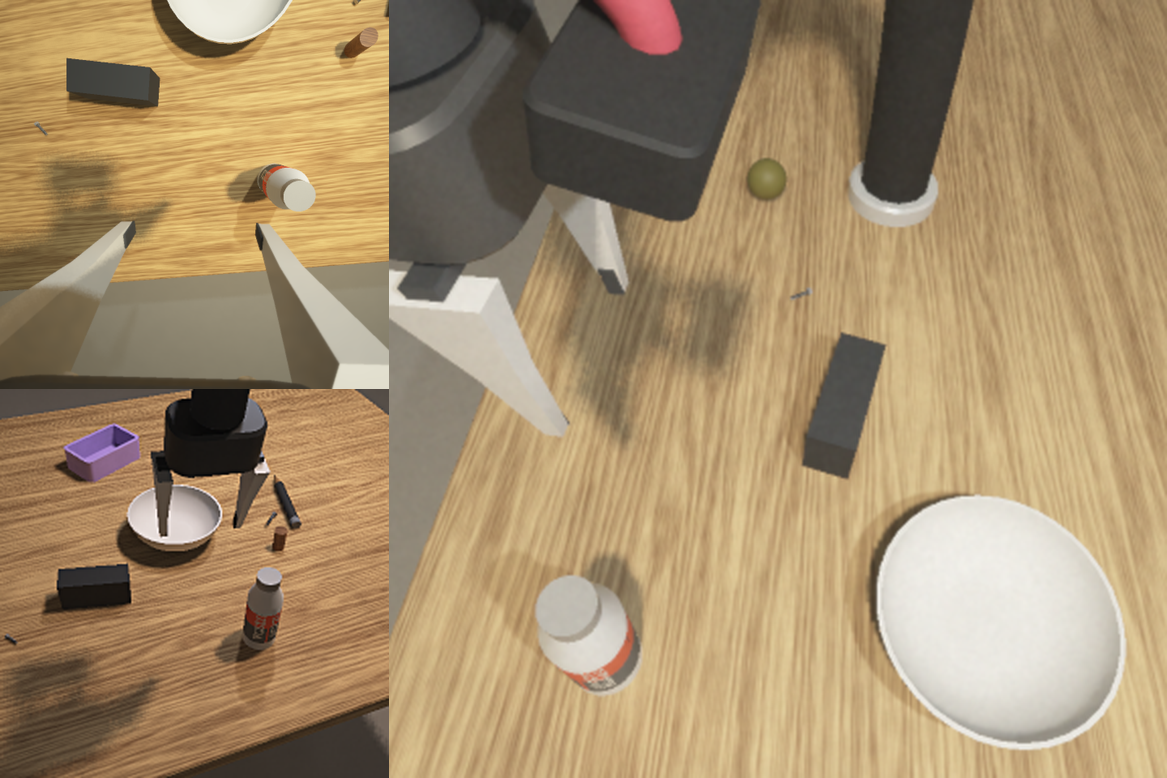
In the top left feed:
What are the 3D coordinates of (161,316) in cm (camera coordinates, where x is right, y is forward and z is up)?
(-17.9, 136.6, -67.9)

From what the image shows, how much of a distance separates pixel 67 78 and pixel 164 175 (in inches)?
6.55

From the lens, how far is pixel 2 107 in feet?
1.199

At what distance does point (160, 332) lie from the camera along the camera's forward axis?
1387mm

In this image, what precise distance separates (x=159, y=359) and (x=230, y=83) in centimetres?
157.9

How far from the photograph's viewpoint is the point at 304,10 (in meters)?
0.297

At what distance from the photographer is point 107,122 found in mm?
353

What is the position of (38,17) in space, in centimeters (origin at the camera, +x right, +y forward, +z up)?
(-20.5, 33.6, 23.5)

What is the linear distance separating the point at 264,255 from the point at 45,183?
1.211 feet

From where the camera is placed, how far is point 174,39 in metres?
0.321

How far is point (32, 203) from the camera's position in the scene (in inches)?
15.35

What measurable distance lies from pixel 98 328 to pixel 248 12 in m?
1.622

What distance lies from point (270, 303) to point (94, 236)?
1.175m

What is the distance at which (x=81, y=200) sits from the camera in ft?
1.247

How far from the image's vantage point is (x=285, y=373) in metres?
1.354

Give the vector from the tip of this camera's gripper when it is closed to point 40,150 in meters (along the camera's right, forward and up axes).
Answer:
(-0.225, 0.226, 0.085)

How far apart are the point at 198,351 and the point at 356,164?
1428mm

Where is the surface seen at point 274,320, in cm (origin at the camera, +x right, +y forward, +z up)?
(44.1, 129.6, -68.6)

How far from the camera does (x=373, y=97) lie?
30.6cm
